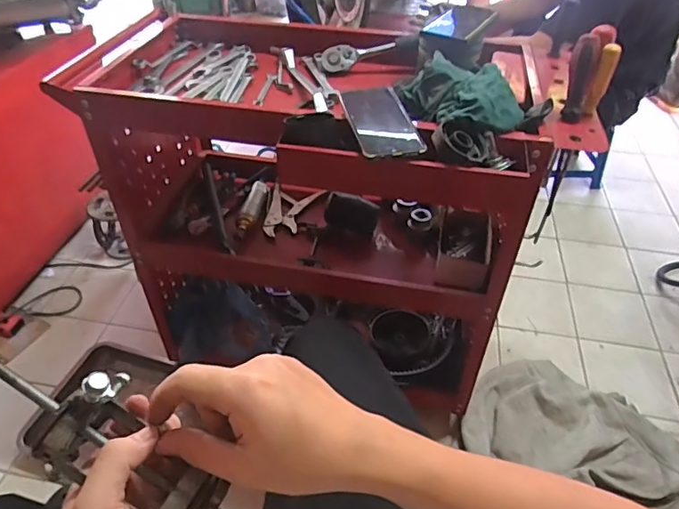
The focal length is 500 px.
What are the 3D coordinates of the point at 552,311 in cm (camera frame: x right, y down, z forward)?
(55.1, 14.7, 132.3)

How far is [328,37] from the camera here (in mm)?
908

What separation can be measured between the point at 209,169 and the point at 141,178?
206 millimetres

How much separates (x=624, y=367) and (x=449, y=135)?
2.940ft

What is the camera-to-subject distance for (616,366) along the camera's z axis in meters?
1.19

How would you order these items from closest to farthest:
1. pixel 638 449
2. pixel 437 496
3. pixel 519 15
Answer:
pixel 437 496 → pixel 638 449 → pixel 519 15

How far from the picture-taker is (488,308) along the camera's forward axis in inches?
32.85

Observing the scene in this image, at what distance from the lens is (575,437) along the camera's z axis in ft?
3.37

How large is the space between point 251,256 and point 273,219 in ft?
0.37

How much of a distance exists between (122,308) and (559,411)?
3.449 feet

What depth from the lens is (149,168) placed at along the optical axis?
0.93 meters

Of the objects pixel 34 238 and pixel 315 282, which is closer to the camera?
pixel 315 282

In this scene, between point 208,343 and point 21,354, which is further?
point 21,354

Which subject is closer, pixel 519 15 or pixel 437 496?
pixel 437 496

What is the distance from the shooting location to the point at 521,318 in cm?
129.8

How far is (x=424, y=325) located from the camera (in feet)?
3.63

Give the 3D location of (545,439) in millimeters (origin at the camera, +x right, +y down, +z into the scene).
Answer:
(421, 378, 1038)

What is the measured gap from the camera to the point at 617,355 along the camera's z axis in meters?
1.21

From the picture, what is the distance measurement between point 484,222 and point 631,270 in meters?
0.70

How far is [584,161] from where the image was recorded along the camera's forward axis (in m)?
1.63

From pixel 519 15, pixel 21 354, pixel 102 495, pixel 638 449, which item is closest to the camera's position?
pixel 102 495

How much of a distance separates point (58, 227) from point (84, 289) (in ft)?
0.68

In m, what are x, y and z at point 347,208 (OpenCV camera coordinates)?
(0.015, -0.089, 0.987)
